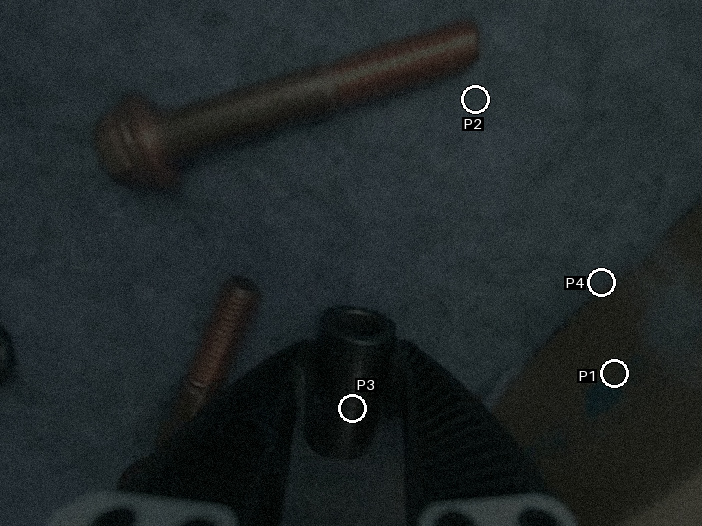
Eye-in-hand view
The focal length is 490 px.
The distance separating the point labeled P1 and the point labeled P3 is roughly 57 mm.
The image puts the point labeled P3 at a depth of 115 mm.
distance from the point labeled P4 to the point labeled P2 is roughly 53 mm
